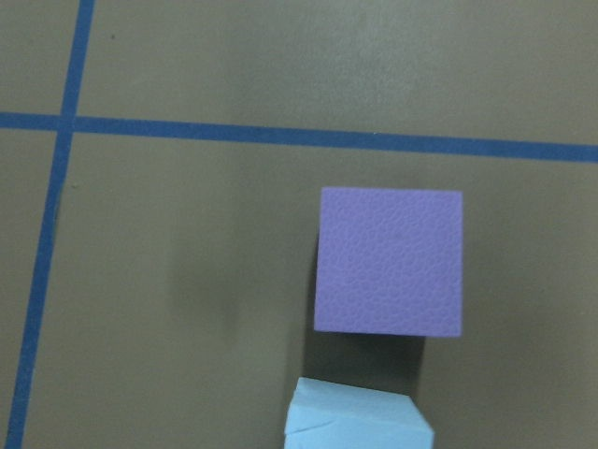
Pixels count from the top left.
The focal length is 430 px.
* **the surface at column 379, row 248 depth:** 18.4cm.
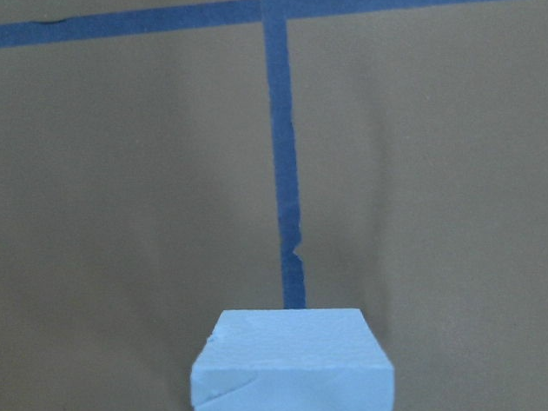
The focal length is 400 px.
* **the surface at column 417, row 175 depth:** 17.3cm.
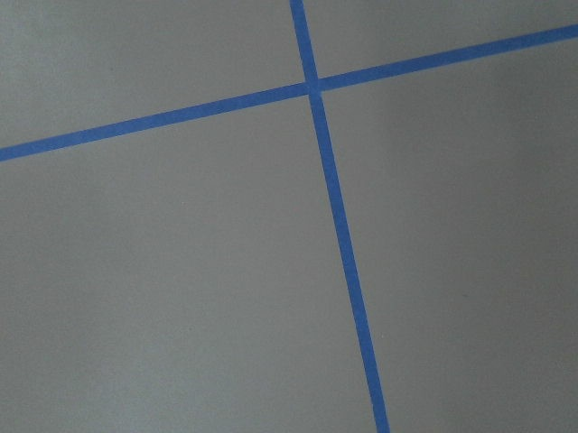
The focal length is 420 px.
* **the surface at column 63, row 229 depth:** 33.1cm.
